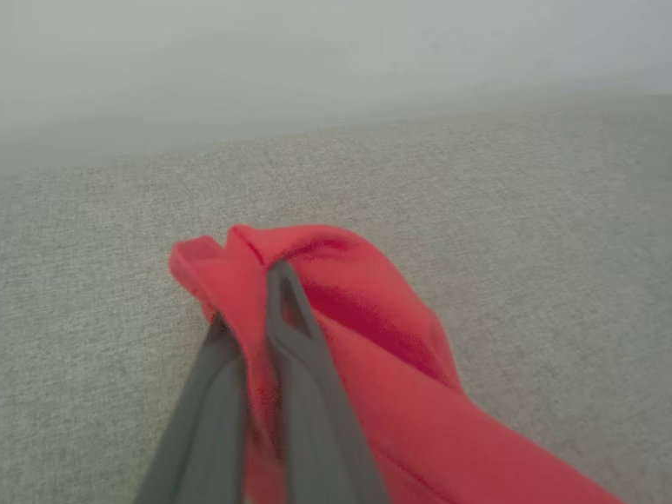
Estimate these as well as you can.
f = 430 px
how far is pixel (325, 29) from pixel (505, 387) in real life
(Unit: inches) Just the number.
11.6
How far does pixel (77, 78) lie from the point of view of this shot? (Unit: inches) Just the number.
11.8
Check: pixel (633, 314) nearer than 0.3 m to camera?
Yes.
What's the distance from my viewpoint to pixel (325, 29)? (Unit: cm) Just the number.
34.3
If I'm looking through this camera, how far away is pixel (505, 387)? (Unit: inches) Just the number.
7.4
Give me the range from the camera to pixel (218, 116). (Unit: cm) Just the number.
37.2
